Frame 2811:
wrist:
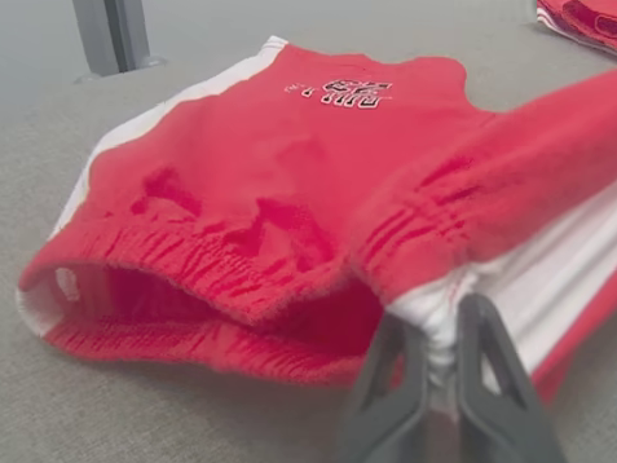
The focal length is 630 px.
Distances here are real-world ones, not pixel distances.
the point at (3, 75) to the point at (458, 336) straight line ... 0.72 meters
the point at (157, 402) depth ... 0.22 meters
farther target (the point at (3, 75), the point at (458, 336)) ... the point at (3, 75)
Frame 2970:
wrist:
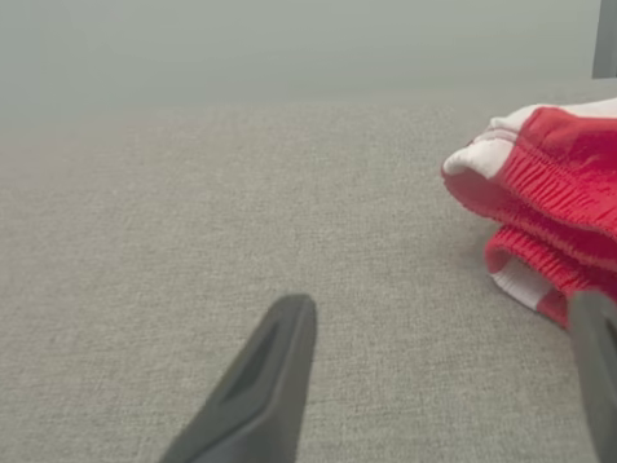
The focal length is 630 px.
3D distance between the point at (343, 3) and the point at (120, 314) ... 0.52 meters
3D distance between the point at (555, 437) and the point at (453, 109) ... 0.23 meters
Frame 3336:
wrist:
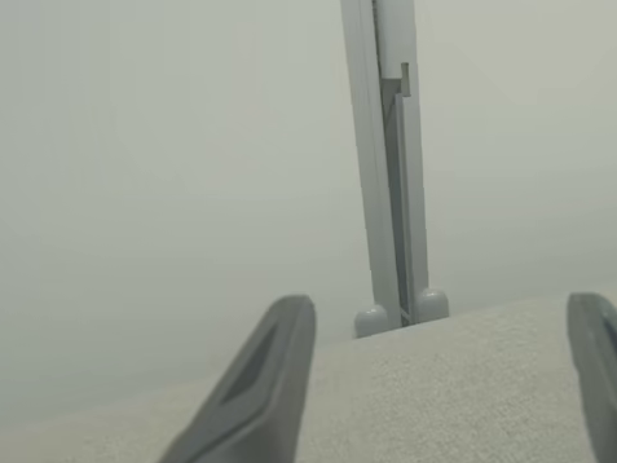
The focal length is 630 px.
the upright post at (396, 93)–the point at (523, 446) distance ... 0.47 meters
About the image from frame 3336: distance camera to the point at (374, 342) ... 0.40 meters
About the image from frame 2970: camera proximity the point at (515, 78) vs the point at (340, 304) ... the point at (340, 304)
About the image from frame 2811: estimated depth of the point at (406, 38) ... 0.50 meters
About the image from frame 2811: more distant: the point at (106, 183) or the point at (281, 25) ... the point at (281, 25)
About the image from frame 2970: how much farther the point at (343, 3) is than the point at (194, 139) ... 0.31 meters
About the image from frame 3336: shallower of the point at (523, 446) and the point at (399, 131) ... the point at (523, 446)
